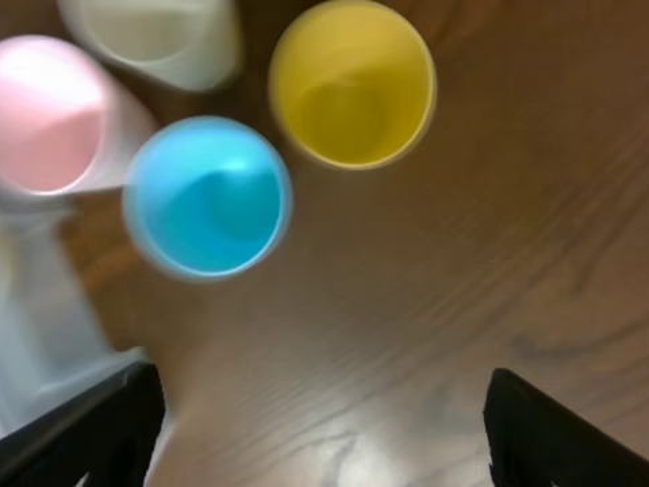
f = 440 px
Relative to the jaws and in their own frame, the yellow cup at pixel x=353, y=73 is 21 millimetres right, 53 millimetres up and 223 millimetres forward.
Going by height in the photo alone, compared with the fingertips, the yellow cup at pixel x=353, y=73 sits higher.
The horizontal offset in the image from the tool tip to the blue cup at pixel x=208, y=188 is 71 millimetres left.
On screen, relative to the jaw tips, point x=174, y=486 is lower.
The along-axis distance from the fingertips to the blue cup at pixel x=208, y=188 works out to 199 millimetres.
